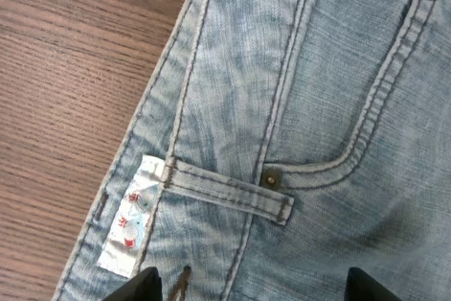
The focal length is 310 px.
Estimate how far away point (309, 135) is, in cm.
14.9
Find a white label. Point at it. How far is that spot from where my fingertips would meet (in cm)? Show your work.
Where the fingertips would meet: at (253, 283), depth: about 9.5 cm
White label: at (128, 230), depth: about 13.9 cm
Forward = object depth - fingertip depth = 13.9 - 9.5 = 4.4 cm
Right of the fingertips: about -5.6 cm
Down from the fingertips: about -0.8 cm
Distance = sqrt(forward^2 + right^2 + down^2) = sqrt(4.4^2 + (-5.6)^2 + (-0.8)^2) = 7.2 cm
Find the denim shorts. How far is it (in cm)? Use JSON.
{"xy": [348, 121], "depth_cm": 15.4}
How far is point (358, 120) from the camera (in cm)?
15.6
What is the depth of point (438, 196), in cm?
16.4
